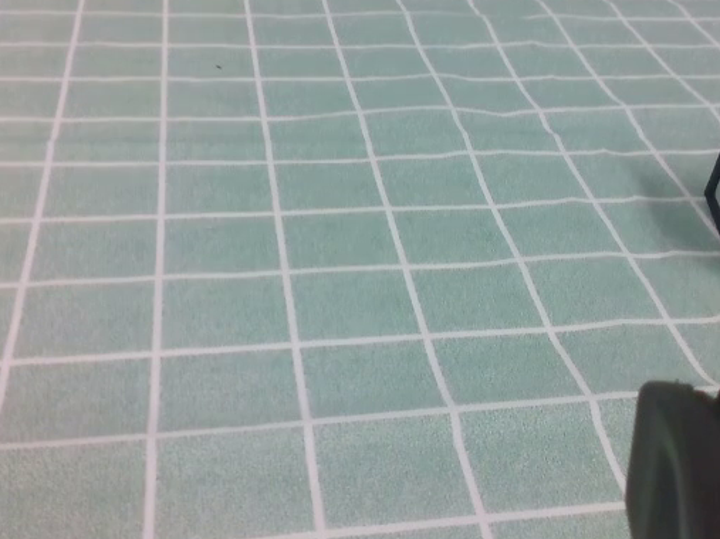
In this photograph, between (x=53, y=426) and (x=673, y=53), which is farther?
(x=673, y=53)

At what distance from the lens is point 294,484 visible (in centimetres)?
26.7

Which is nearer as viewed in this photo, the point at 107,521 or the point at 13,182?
the point at 107,521

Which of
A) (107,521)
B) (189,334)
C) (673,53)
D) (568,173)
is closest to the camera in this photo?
(107,521)

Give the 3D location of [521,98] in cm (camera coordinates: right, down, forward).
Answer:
(8.9, -9.5, 47.2)

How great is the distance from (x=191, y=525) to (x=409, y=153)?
224mm

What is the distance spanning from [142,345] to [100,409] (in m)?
0.031

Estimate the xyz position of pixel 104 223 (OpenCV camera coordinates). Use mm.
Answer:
(-107, -19, 362)

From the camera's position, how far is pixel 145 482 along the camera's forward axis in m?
0.264

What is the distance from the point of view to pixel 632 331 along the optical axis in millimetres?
330

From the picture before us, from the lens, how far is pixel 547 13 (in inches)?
22.30

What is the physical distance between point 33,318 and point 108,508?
91 millimetres

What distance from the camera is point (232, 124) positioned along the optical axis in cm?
43.2

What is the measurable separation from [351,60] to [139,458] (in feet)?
0.968

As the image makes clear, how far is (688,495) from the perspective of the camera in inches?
3.11

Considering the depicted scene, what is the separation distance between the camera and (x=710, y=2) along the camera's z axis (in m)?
0.602

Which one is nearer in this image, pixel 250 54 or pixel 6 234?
pixel 6 234

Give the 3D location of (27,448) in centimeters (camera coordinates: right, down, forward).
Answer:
(-10.3, 5.6, 27.1)

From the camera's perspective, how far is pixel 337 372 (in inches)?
11.96

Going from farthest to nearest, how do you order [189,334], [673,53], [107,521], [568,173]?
[673,53] > [568,173] > [189,334] > [107,521]

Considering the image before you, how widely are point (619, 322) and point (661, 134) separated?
160mm

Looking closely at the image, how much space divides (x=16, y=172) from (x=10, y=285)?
0.079 m

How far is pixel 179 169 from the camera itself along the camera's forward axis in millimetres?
398
